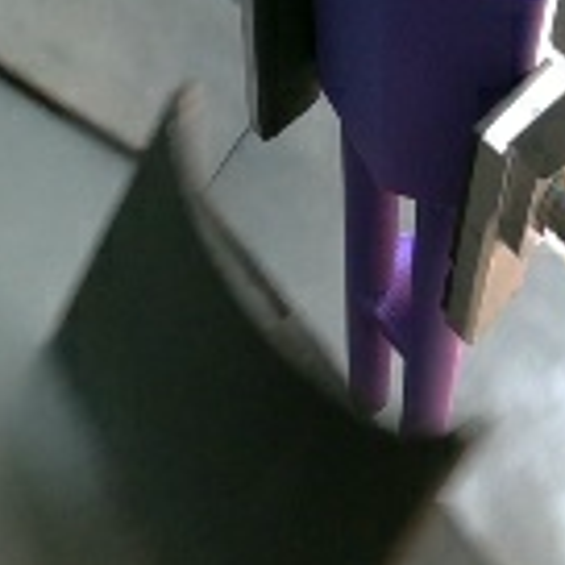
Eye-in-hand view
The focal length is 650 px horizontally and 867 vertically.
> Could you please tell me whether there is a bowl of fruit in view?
No, there isn't.
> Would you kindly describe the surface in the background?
It is a pale grey surface with thin dark lines across it.
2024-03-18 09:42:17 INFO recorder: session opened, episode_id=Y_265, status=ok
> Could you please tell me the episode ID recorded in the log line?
The episode ID is Y_265.
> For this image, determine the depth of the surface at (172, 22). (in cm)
48.8
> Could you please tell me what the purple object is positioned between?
The purple object is between two gripper jaws.
